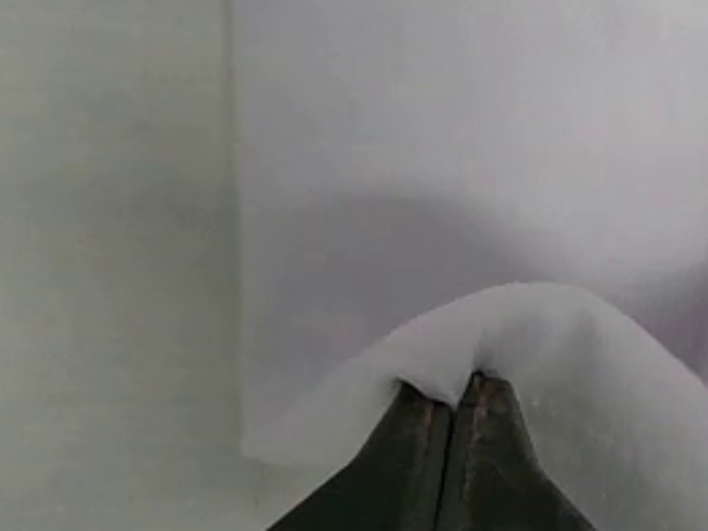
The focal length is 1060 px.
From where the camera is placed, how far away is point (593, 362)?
0.152 metres

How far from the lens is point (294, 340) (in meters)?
0.212

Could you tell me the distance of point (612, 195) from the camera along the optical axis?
0.667 ft

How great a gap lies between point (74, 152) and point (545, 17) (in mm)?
85

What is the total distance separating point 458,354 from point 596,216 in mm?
74

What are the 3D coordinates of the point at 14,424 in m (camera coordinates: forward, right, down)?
(0.215, -0.065, 0.031)

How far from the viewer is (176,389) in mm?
215

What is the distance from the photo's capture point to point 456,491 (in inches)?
3.89

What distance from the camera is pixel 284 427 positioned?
22.2 centimetres

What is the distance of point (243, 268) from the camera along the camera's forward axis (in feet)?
0.667

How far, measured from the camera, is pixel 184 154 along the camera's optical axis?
0.192 metres

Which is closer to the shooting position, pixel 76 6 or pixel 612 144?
pixel 76 6

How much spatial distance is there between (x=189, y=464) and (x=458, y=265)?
0.230 feet

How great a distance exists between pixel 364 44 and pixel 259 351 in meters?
0.065

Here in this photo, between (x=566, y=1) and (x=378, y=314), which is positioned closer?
(x=566, y=1)

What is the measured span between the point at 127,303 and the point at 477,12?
8.4cm

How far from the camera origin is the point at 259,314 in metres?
0.208

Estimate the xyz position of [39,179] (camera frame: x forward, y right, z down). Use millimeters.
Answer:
(191, -54, -15)

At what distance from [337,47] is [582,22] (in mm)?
44

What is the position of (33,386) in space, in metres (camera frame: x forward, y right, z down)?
(0.211, -0.060, 0.023)
